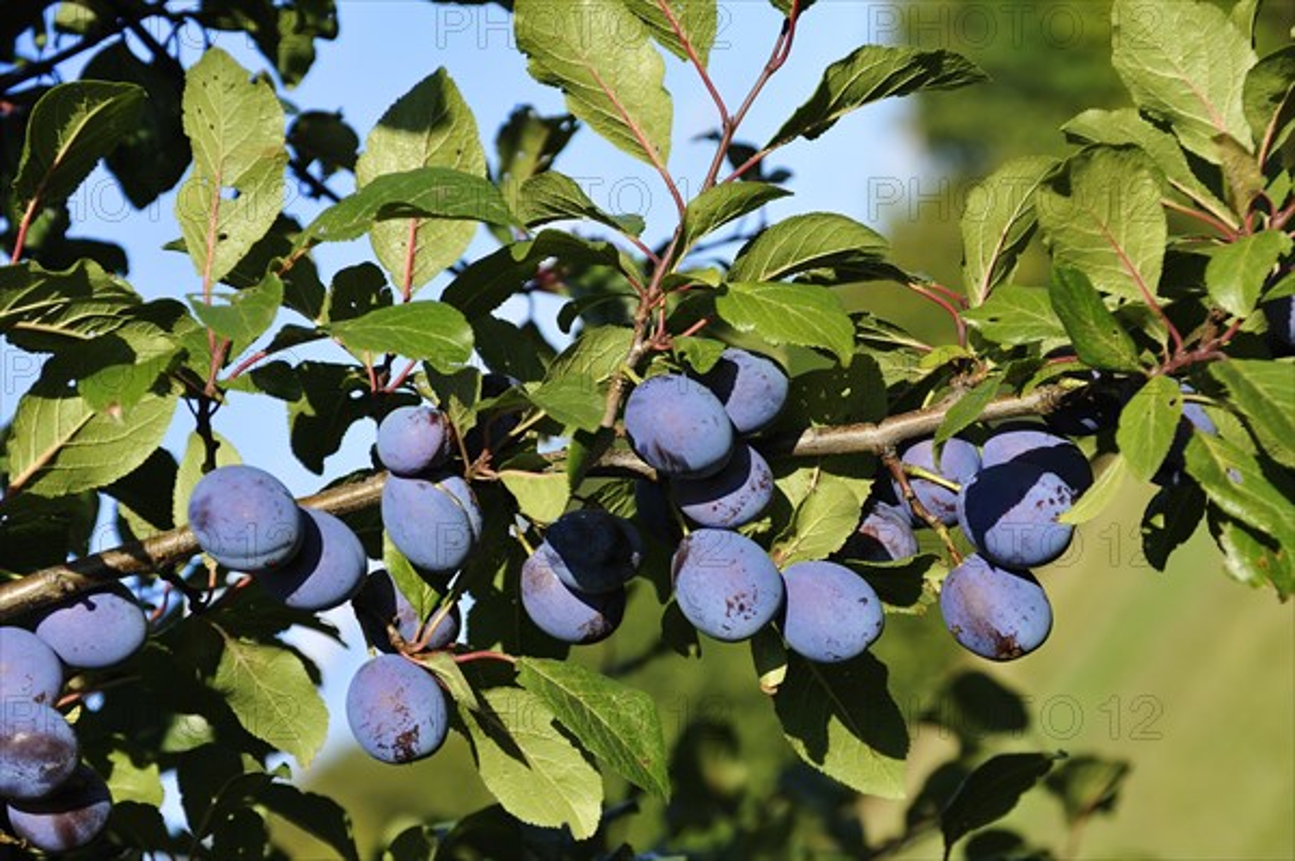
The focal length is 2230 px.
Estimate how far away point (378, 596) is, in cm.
65.3
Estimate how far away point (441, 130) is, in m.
0.66
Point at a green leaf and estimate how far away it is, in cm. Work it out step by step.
Pixel: (229, 165)
Endpoints: (223, 277), (232, 57)
Size in the image = √((232 - 223)² + (277 - 57)²) = 220 px
Actual size ≈ 6.5 cm
Depth = focal length × actual size / size in the image = 2230 × 6.5 / 220 = 65.9 cm
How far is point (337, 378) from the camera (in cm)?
69.1
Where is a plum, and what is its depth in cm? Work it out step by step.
Pixel: (1017, 514)
Endpoints: (959, 497), (1073, 529)
Size in the image = √((1073 - 959)² + (529 - 497)²) = 118 px
Actual size ≈ 3.3 cm
Depth = focal length × actual size / size in the image = 2230 × 3.3 / 118 = 62.4 cm
